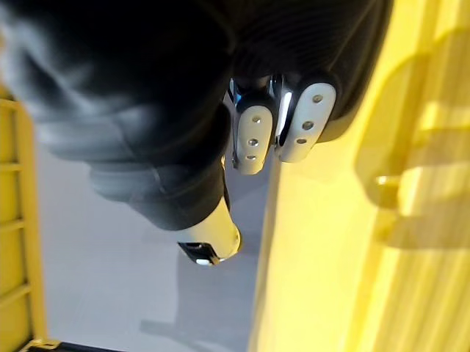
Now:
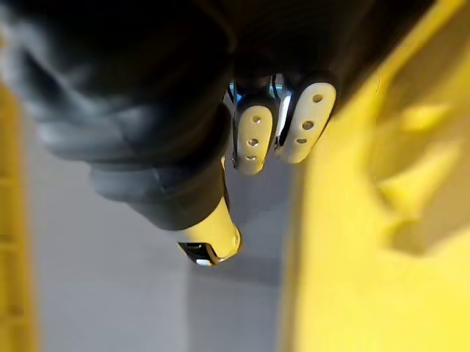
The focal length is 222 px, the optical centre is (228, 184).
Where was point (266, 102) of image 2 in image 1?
on the gripper
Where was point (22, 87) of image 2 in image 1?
on the gripper
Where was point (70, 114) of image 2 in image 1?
on the gripper
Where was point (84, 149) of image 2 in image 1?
on the gripper
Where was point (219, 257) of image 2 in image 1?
on the gripper
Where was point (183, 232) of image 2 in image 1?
on the gripper
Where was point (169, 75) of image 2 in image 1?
on the gripper
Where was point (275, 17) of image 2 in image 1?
on the gripper
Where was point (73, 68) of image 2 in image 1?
on the gripper
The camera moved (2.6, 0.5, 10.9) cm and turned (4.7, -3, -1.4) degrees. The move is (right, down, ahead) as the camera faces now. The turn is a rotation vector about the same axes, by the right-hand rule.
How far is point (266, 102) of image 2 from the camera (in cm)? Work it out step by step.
In image 1: it moves with the camera, so can't triangulate
Depth ≈ 8.2 cm
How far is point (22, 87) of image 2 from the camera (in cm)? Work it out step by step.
In image 1: it moves with the camera, so can't triangulate
Depth ≈ 4.8 cm
